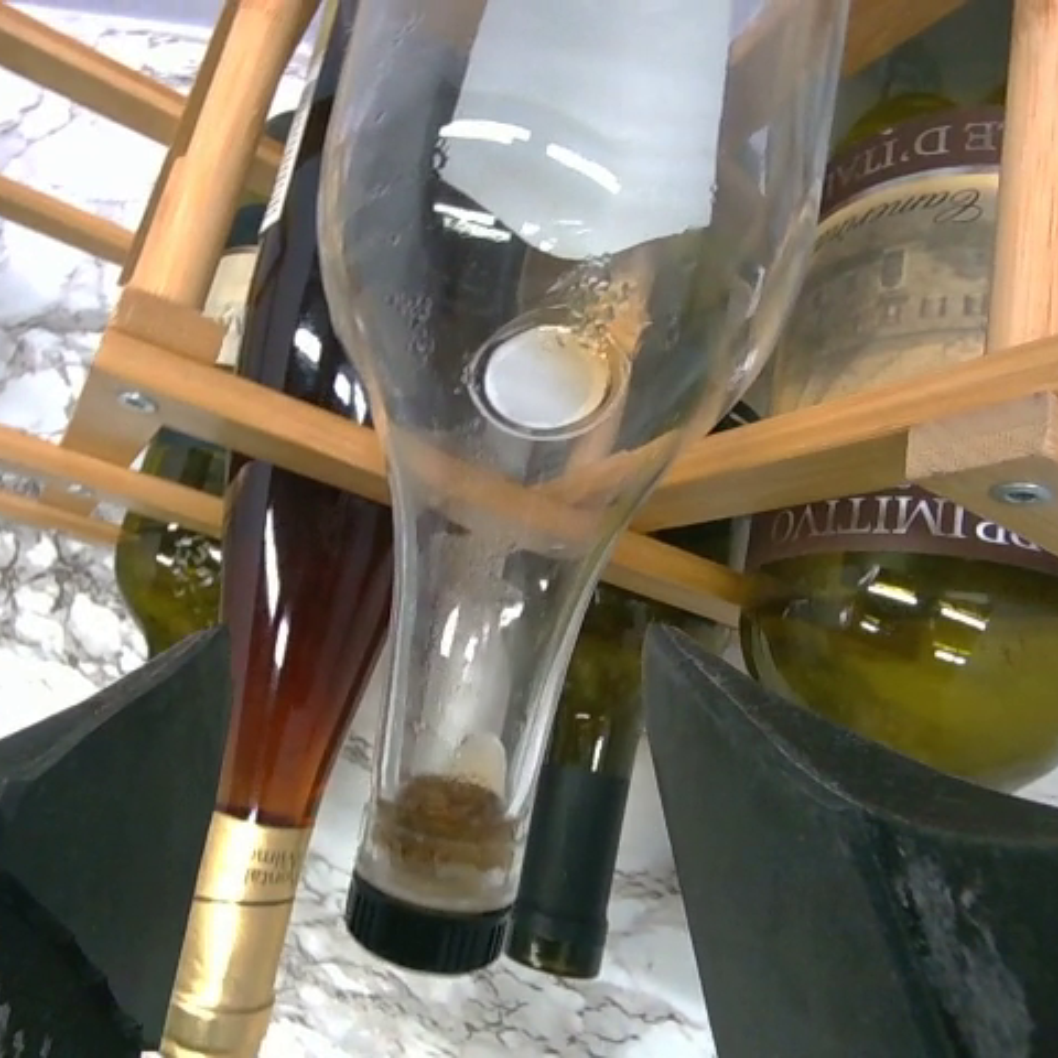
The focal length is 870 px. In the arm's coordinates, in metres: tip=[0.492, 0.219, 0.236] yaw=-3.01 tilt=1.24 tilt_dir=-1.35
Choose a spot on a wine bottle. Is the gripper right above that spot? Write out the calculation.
Wine bottle: at (307, 574)
Spot straight below the gripper: (433, 648)
Gap right in the image: about -0.053 m
Gap up in the image: about 0.036 m
Image right, in the arm's axes = (cos(yaw), sin(yaw)) = (cos(-3.01), sin(-3.01)) = (-0.991, -0.131)
Image up, in the arm's axes = (-sin(yaw), cos(yaw)) = (0.131, -0.991)
Move = gap right * image right + gap up * image up = -0.053 * (-0.991, -0.131) + 0.036 * (0.131, -0.991) = (0.057, -0.029) m
Goal = tip + move = (0.492, 0.219) + (0.057, -0.029) = (0.549, 0.190) m
Distance to move = sqrt(0.057^2 + (-0.029)^2) = 0.064 m
Lined up (within 0.02 m)? 0.064 >= 0.02, so no
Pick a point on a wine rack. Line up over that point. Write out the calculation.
Wine rack: at (1037, 435)
Spot straight below the gripper: (433, 648)
Gap right in the image: about 0.089 m
Gap up in the image: about 0.014 m
Image right, in the arm's axes = (cos(yaw), sin(yaw)) = (cos(-3.01), sin(-3.01)) = (-0.991, -0.131)
Image up, in the arm's axes = (-sin(yaw), cos(yaw)) = (0.131, -0.991)
Move = gap right * image right + gap up * image up = 0.089 * (-0.991, -0.131) + 0.014 * (0.131, -0.991) = (-0.086, -0.026) m
Goal = tip + move = (0.492, 0.219) + (-0.086, -0.026) = (0.406, 0.193) m
Distance to move = sqrt((-0.086)^2 + (-0.026)^2) = 0.090 m
Lined up before the move (within 0.02 m)? 0.090 >= 0.02, so no
